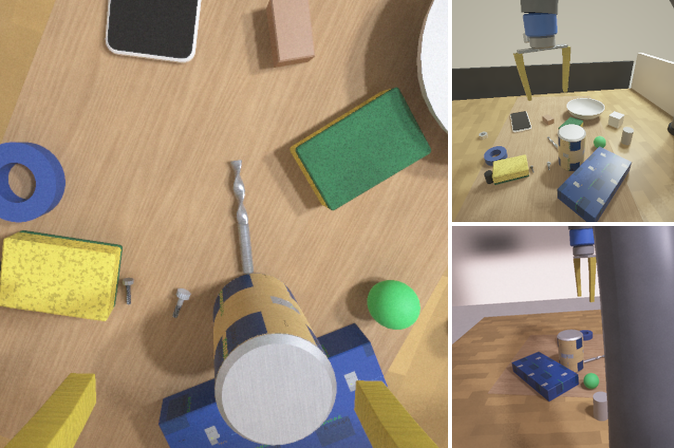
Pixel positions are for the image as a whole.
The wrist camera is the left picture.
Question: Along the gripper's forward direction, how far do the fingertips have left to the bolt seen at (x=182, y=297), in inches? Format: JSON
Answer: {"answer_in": 7.2}

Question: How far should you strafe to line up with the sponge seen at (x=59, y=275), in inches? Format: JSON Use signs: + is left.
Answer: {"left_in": 5.1}

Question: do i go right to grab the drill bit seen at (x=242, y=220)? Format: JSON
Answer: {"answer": true}

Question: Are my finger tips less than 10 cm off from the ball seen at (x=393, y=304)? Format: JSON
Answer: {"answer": false}

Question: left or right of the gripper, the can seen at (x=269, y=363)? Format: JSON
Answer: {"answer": "right"}

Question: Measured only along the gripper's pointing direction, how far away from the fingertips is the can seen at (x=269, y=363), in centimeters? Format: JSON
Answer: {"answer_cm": 8.6}

